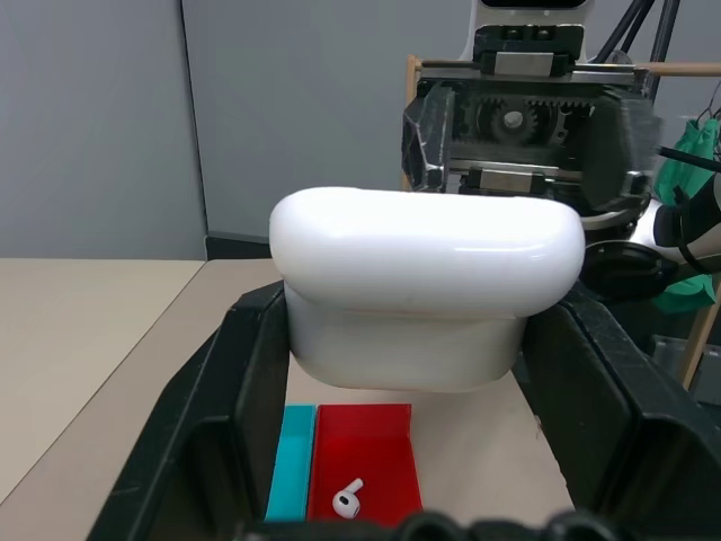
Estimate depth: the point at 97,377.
Roughly 46.6cm from the viewpoint.

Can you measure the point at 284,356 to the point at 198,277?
Best guess: 64.0cm.

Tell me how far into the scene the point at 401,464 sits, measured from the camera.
33.0cm.

